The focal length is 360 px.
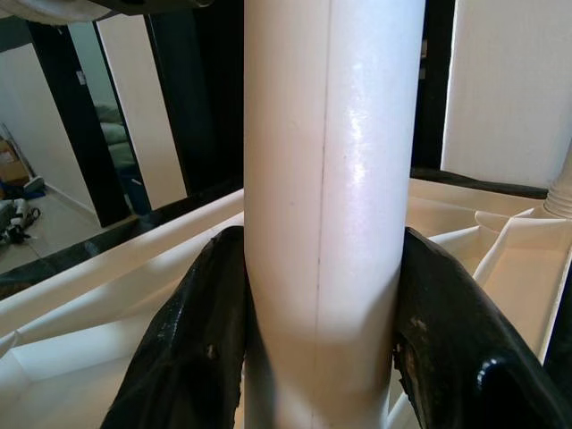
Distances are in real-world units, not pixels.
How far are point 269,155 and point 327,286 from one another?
0.03 m

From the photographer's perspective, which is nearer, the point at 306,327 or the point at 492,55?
the point at 306,327

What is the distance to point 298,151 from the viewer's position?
0.212 feet

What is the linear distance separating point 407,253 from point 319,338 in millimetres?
25

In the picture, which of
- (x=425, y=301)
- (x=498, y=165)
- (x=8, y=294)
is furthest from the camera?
(x=498, y=165)

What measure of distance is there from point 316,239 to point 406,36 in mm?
40

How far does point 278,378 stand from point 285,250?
0.03 m

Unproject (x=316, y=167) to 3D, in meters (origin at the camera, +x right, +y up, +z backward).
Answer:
(0.005, 0.007, -0.065)

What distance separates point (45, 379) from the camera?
0.879 feet

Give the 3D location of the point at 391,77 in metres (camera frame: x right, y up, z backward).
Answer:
(0.019, 0.023, -0.064)

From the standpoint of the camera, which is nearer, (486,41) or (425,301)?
(425,301)

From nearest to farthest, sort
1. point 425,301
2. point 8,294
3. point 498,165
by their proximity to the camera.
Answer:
point 425,301 < point 8,294 < point 498,165

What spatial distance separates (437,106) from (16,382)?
0.61 meters

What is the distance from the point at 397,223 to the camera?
0.07 metres

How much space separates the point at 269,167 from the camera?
6.8 cm

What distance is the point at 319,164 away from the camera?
0.211 feet

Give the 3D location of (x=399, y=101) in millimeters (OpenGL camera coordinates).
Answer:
(21, 19, -66)

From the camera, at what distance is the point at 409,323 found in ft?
0.22

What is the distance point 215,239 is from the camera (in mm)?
83

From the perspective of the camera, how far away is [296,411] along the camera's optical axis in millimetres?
74

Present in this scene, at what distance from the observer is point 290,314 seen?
0.228 ft

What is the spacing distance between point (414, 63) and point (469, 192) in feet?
1.40

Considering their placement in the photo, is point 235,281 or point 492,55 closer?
point 235,281
